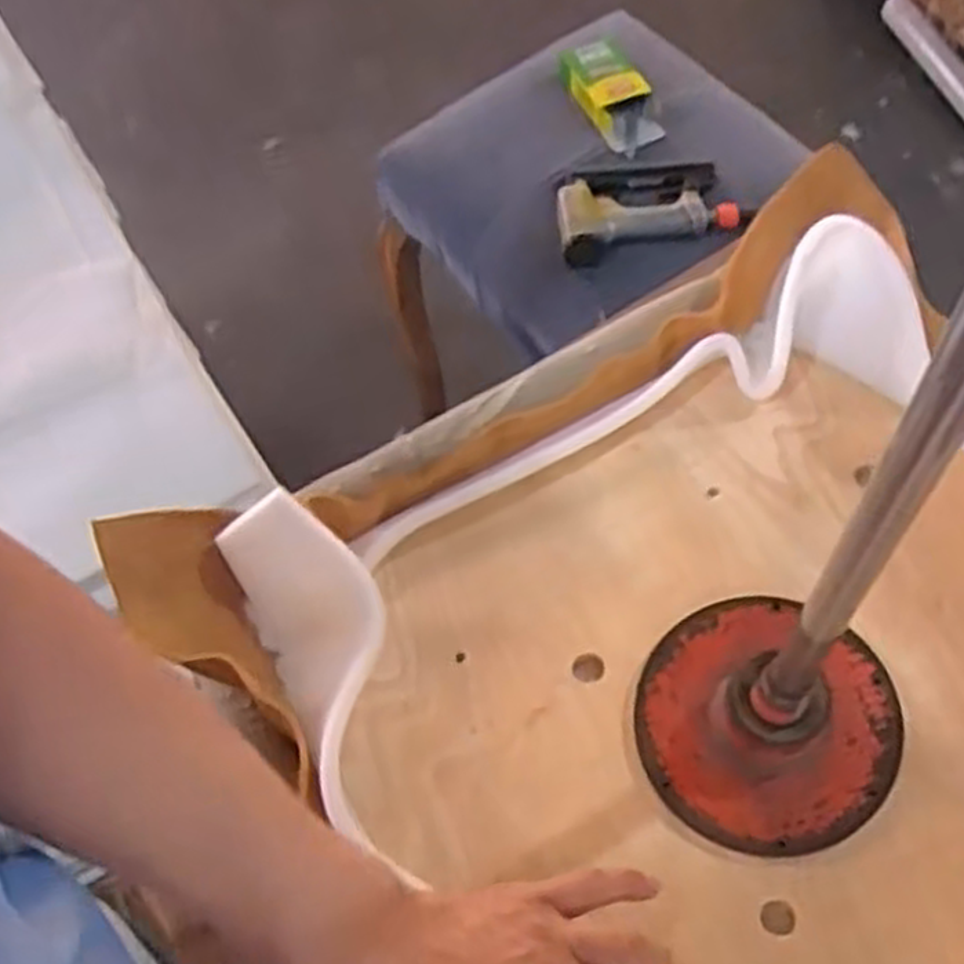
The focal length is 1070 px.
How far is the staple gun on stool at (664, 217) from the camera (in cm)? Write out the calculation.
Edge pixels: (561, 250), (753, 211)
Actual size across the view ≈ 23.3 cm
Size in pixels = √((753 - 561)² + (250 - 211)²) = 196 px
Depth = focal length × actual size / size in pixels = 1070 × 23.3 / 196 = 127.2 cm
